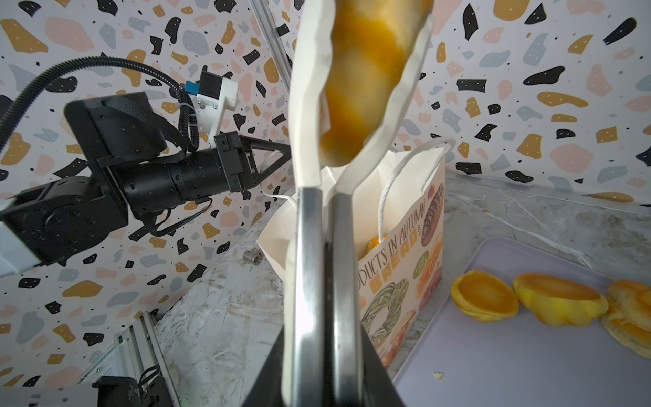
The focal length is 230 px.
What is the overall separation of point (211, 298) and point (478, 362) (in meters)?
0.569

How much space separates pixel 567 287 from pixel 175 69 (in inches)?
33.46

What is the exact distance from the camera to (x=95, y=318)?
0.561m

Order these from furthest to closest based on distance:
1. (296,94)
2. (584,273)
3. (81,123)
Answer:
(584,273), (81,123), (296,94)

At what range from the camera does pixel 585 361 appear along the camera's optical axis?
0.986 feet

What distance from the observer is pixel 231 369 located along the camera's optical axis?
1.470 ft

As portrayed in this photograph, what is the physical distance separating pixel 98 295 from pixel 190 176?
536 mm

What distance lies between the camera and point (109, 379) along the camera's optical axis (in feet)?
1.148

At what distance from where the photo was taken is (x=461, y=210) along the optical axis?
1.691ft

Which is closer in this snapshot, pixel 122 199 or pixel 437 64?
pixel 122 199

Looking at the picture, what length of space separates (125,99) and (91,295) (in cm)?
57.5

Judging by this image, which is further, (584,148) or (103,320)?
(103,320)

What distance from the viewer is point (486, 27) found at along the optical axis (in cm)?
40.2

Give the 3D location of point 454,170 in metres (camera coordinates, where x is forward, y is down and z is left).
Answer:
(0.623, -0.081, -0.344)

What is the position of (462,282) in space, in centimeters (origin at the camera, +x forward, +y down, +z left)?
(35.5, 11.3, -20.8)

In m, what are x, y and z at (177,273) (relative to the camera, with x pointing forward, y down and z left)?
(0.673, 0.191, 0.434)

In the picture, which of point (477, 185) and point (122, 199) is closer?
point (122, 199)

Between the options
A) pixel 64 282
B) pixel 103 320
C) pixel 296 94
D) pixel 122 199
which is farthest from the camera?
pixel 103 320

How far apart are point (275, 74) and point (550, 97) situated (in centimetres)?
68.9

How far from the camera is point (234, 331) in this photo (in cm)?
50.1

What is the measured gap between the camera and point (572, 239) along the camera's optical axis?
404mm

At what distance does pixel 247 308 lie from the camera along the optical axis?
1.748 feet

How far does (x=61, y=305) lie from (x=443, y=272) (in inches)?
32.54
